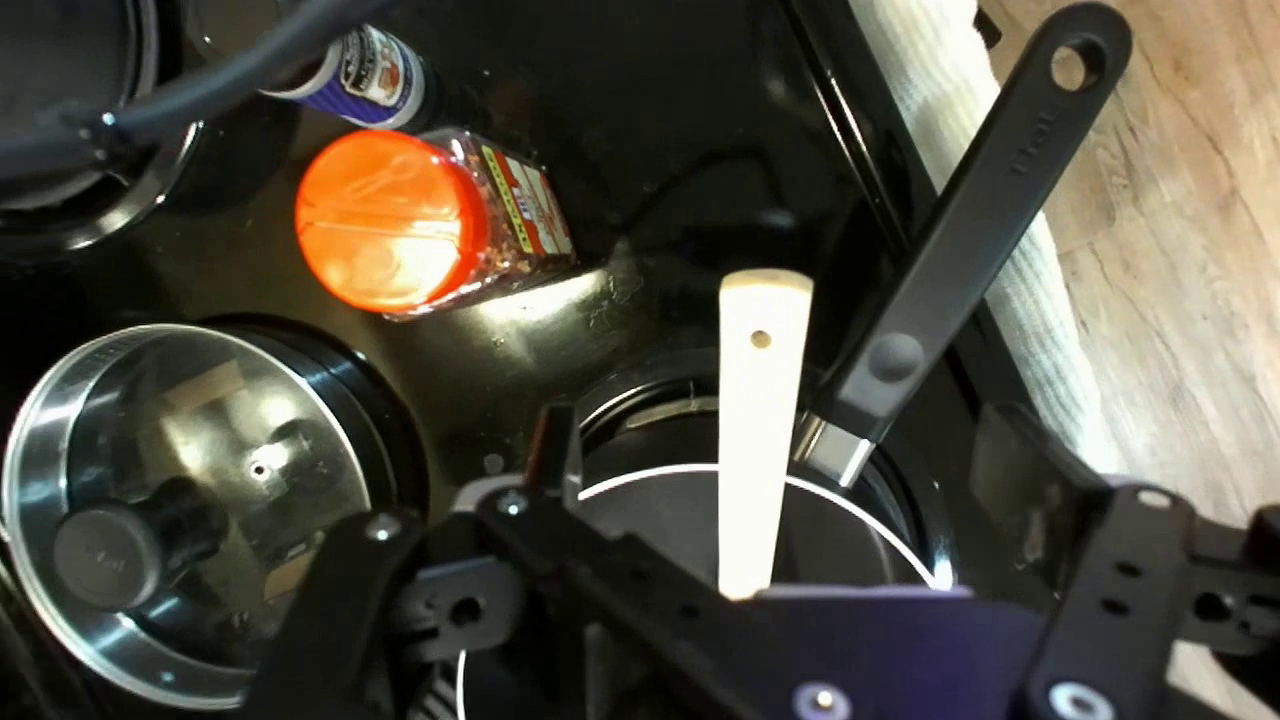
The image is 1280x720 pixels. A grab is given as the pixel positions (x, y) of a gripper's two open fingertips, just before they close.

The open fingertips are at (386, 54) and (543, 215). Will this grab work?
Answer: No

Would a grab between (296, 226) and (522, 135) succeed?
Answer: Yes

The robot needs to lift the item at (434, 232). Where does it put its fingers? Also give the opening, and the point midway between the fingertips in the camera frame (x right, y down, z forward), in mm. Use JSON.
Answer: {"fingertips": [[414, 108], [428, 337]], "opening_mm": 78, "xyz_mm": [-77, -47, 253]}

